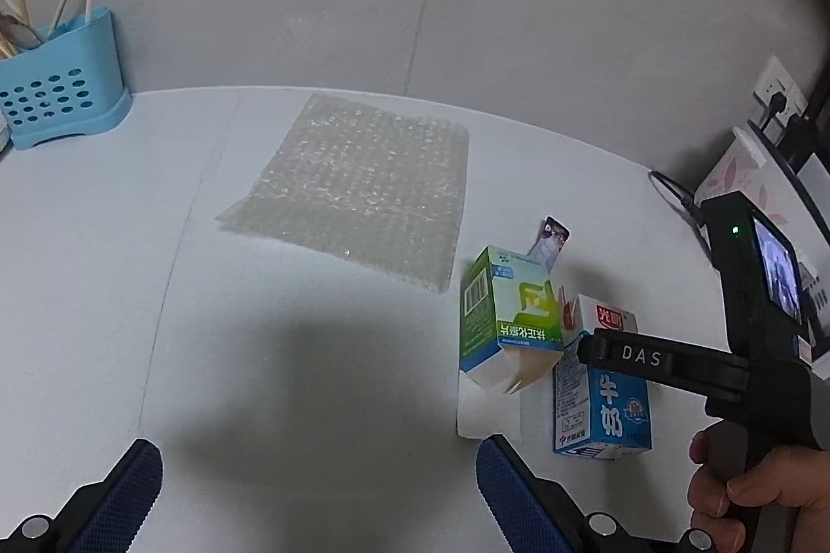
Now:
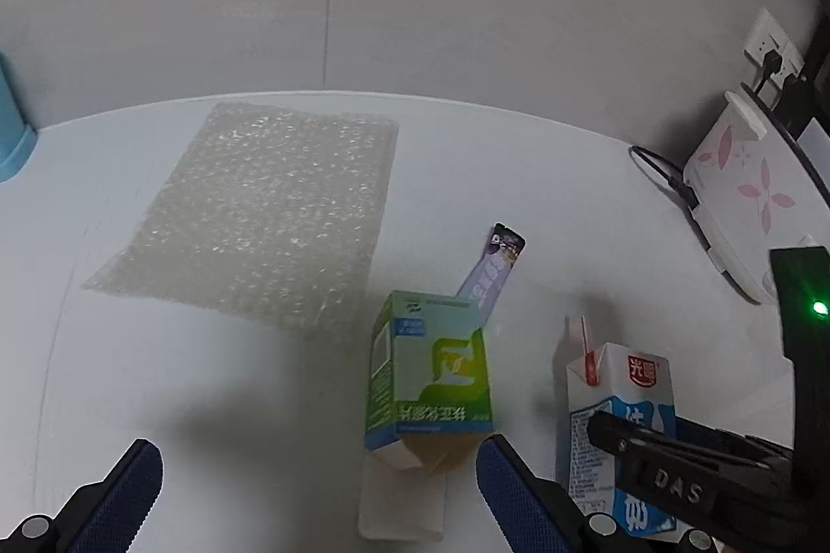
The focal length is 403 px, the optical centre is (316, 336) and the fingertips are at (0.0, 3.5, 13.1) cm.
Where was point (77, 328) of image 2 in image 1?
[200, 257]
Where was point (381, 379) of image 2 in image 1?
[478, 312]
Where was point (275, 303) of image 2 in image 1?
[381, 254]
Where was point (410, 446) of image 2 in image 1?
[508, 354]
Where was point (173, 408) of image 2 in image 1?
[295, 330]
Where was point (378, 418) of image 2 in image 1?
[475, 342]
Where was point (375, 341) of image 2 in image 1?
[466, 289]
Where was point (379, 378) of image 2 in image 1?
[475, 312]
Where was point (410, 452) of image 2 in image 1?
[509, 359]
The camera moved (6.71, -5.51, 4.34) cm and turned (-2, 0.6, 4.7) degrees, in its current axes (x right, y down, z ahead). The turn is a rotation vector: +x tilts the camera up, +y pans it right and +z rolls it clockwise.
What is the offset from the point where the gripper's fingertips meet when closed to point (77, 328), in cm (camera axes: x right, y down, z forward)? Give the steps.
Match in image 1: (200, 257)
Lens distortion: too large to triangulate
Depth by eye ≈ 23.9 cm
Right of the camera ≈ -16.2 cm
Down from the camera ≈ -0.6 cm
From the fingertips = (right, down, depth) - fingertips = (-16.2, -0.6, 23.9) - (0.0, 3.5, 13.1) = (-16.2, -4.1, 10.8) cm
Would the fingertips close on that exact spot? no
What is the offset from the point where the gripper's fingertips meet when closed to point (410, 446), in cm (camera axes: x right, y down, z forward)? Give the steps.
Match in image 1: (508, 354)
Lens distortion: small
Without the rotation = (508, 354) rotated by (2, -0.6, -4.7) degrees = (503, 324)
Parallax in y = 324 - 446 = -122 px
Pixels from centre = 324 - 336 = -12 px
Depth = (focal length × move down - pixels from centre × move ahead) / parallax = (403 × (-5.51) - (-12) × 4.34) / (-122) = (-2220.53 - (-52.08)) / (-122) = -2168.45 / (-122) = 17.8 cm
Right of the camera ≈ 4.3 cm
Down from the camera ≈ 5.1 cm
From the fingertips = (right, down, depth) - fingertips = (4.3, 5.1, 17.8) - (0.0, 3.5, 13.1) = (4.3, 1.6, 4.7) cm
Would the fingertips close on that exact spot? no
